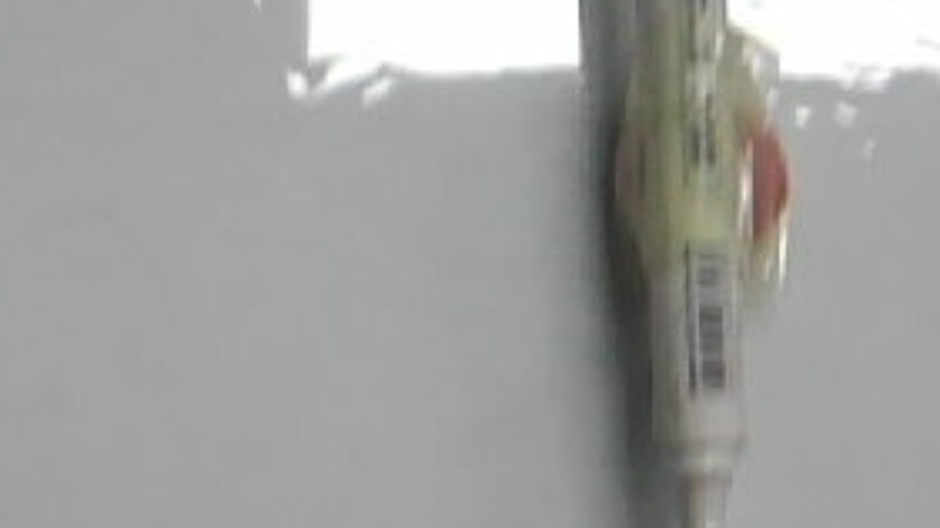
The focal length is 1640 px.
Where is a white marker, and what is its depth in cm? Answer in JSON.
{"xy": [704, 178], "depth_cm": 27.2}
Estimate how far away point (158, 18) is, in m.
0.30
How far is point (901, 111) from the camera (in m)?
0.31
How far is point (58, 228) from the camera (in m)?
0.29
